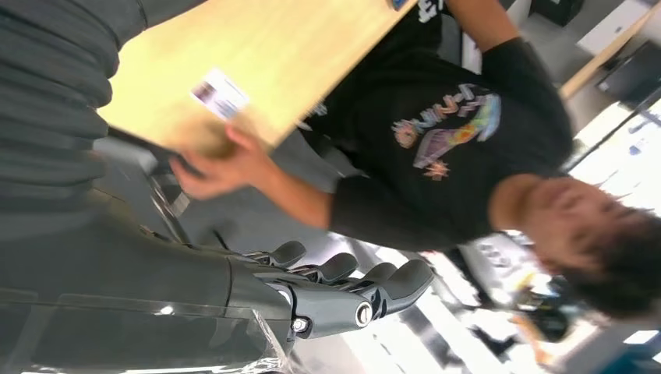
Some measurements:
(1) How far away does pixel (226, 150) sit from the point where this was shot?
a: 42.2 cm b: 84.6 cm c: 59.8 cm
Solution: c
